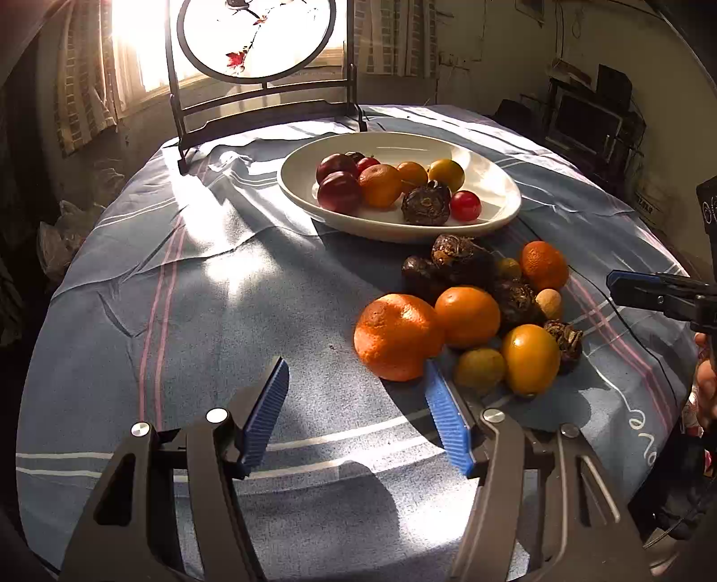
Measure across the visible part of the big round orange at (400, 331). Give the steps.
Real span ≈ 4.3 cm
Opposite edges: (370, 370), (425, 301)
Apparent span = sqrt((425 - 370)^2 + (370 - 301)^2) = 88 px
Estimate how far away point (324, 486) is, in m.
0.10
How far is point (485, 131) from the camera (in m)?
0.54
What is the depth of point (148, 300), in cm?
17.9
